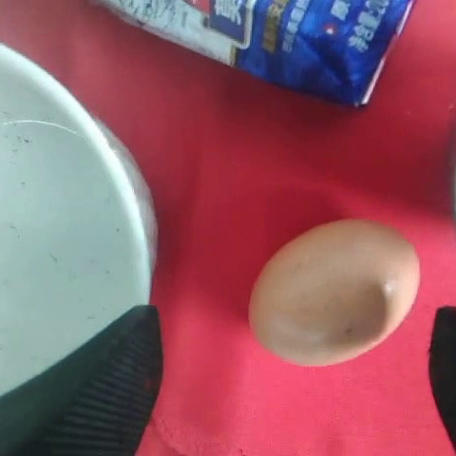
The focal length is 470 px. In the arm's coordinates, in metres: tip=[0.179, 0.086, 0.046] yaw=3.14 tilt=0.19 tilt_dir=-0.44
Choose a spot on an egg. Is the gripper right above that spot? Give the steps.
Egg: pixel (334, 290)
Where the gripper would land: (310, 306)
Error right in the image ≈ 0.006 m
Error up in the image ≈ 0.005 m
Image right, in the arm's axes = (cos(yaw), sin(yaw)) = (cos(3.14), sin(3.14)) = (-1.000, 0.002)
Image up, in the arm's axes = (-sin(yaw), cos(yaw)) = (-0.002, -1.000)
Move = error right × image right + error up × image up = 0.006 × (-1.000, 0.002) + 0.005 × (-0.002, -1.000) = (-0.006, -0.005) m
Goal = tip + move = (0.179, 0.086) + (-0.006, -0.005) = (0.173, 0.081) m
Distance to move = √((-0.006)² + (-0.005)²) = 0.008 m
Lined up (within 0.02 m)? 0.008 < 0.02, so yes
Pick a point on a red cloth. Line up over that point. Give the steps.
Red cloth: pixel (277, 142)
Where the gripper would land: (310, 306)
Error right in the image ≈ -0.018 m
Error up in the image ≈ 0.043 m
Image right, in the arm's axes = (cos(yaw), sin(yaw)) = (cos(3.14), sin(3.14)) = (-1.000, 0.002)
Image up, in the arm's axes = (-sin(yaw), cos(yaw)) = (-0.002, -1.000)
Move = error right × image right + error up × image up = -0.018 × (-1.000, 0.002) + 0.043 × (-0.002, -1.000) = (0.018, -0.043) m
Goal = tip + move = (0.179, 0.086) + (0.018, -0.043) = (0.197, 0.043) m
Distance to move = √(0.018² + (-0.043)²) = 0.047 m
Already lined up (within 0.02 m)? 0.047 ≥ 0.02, so no
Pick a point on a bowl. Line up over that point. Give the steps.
Bowl: pixel (49, 237)
Where the gripper would land: (310, 306)
Error right in the image ≈ -0.107 m
Error up in the image ≈ 0.003 m
Image right, in the arm's axes = (cos(yaw), sin(yaw)) = (cos(3.14), sin(3.14)) = (-1.000, 0.002)
Image up, in the arm's axes = (-sin(yaw), cos(yaw)) = (-0.002, -1.000)
Move = error right × image right + error up × image up = -0.107 × (-1.000, 0.002) + 0.003 × (-0.002, -1.000) = (0.107, -0.003) m
Goal = tip + move = (0.179, 0.086) + (0.107, -0.003) = (0.286, 0.083) m
Distance to move = √(0.107² + (-0.003)²) = 0.107 m
Already lined up (within 0.02 m)? 0.107 ≥ 0.02, so no
